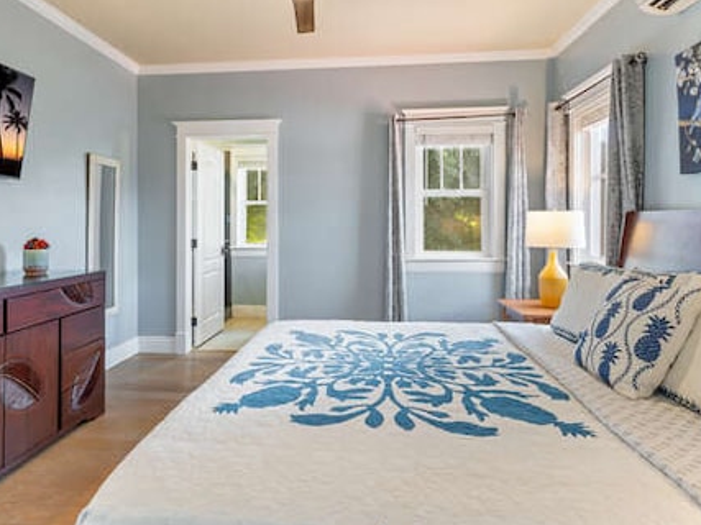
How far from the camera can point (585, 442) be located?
4.11 ft

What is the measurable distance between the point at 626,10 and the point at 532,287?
83.2 inches

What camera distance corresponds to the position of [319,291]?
427 cm

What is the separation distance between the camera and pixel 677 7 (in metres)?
2.33

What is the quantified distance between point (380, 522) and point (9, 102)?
9.97ft

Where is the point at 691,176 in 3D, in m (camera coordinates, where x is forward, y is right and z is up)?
(2.39, 1.64, 0.42)

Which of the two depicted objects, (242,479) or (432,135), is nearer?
(242,479)

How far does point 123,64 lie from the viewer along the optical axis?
3.97m

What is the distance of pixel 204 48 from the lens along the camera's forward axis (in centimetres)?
379

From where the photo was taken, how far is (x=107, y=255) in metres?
3.84

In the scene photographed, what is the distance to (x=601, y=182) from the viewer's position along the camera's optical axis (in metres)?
3.49

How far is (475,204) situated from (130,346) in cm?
336

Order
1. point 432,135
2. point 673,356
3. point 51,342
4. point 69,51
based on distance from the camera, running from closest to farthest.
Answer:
point 673,356 < point 51,342 < point 69,51 < point 432,135

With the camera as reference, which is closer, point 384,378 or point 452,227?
point 384,378

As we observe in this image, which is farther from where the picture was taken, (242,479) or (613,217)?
(613,217)

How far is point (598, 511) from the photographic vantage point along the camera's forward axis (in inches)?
38.1

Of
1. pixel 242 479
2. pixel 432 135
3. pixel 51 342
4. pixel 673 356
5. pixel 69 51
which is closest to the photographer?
pixel 242 479

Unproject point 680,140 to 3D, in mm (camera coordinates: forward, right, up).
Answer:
(2423, 1618, 610)

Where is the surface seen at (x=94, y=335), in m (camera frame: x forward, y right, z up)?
(2.88, -1.59, -0.45)

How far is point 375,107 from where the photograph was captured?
4.13 metres

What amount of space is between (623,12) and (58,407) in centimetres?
403

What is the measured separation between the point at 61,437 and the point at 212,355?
1796mm

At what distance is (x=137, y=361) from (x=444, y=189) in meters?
3.11
